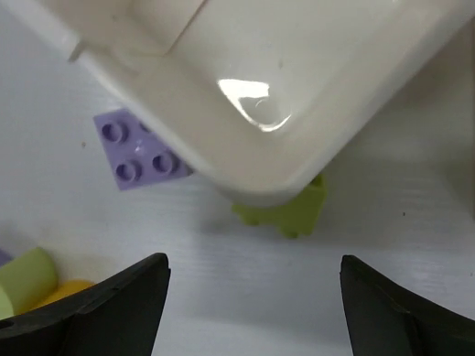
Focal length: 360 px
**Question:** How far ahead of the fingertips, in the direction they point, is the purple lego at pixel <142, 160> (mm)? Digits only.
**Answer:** 28

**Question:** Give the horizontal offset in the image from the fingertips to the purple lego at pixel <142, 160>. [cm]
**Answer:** left by 4.4

